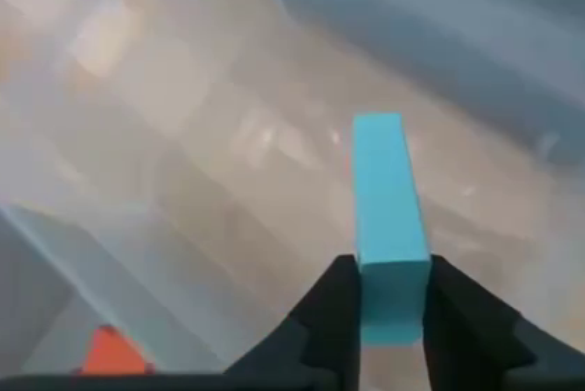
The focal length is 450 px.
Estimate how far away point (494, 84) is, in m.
0.204
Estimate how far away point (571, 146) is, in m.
0.191
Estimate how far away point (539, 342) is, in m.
0.065
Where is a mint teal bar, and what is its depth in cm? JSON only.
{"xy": [384, 188], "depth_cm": 11.2}
